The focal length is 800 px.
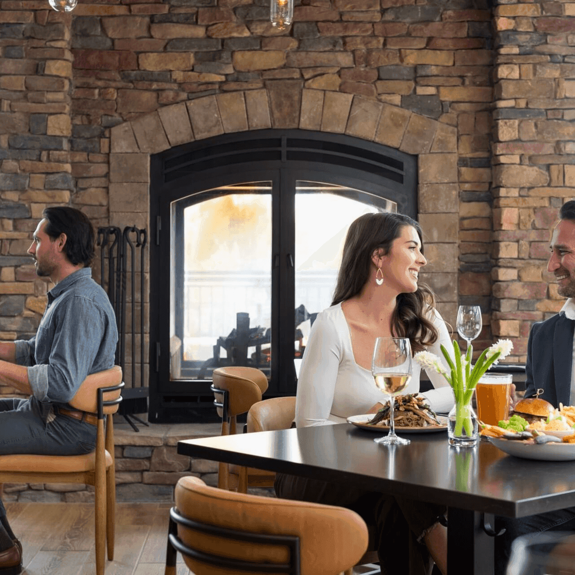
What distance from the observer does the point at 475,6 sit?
4.85 m

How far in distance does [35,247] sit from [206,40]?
6.50 feet

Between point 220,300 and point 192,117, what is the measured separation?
112 centimetres

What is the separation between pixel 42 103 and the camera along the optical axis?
4.65m

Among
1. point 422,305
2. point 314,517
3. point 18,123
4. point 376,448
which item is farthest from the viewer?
point 18,123

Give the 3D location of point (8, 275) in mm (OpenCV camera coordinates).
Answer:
(-1616, -67, 4621)

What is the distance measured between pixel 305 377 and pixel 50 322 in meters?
1.30

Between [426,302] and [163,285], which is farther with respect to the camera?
[163,285]

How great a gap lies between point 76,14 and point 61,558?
124 inches

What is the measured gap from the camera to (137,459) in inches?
176

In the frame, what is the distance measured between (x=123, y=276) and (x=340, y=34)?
195 cm

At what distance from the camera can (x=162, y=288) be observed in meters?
4.84

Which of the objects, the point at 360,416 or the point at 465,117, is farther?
the point at 465,117

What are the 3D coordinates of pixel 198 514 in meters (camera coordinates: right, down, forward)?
(-0.16, 0.41, 1.46)

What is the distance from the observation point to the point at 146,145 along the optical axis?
15.7ft

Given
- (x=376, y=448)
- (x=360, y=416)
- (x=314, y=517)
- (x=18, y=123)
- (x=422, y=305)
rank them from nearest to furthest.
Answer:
1. (x=314, y=517)
2. (x=376, y=448)
3. (x=360, y=416)
4. (x=422, y=305)
5. (x=18, y=123)

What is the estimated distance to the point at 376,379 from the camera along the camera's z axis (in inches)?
71.3

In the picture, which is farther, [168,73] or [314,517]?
[168,73]

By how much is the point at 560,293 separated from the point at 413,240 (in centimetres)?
59

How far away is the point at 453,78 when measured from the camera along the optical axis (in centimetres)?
485

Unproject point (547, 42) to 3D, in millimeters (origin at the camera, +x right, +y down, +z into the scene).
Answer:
(1520, -1429, 4664)

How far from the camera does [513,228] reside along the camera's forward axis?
4660mm

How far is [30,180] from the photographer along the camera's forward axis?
464cm
